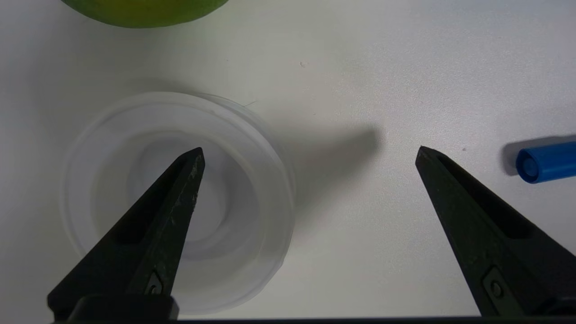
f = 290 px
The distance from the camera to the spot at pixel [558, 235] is 15.7 cm.
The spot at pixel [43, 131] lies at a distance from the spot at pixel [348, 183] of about 17.2 cm.
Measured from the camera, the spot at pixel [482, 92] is 14.3 cm away.
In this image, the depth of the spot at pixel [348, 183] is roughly 15.7 cm.
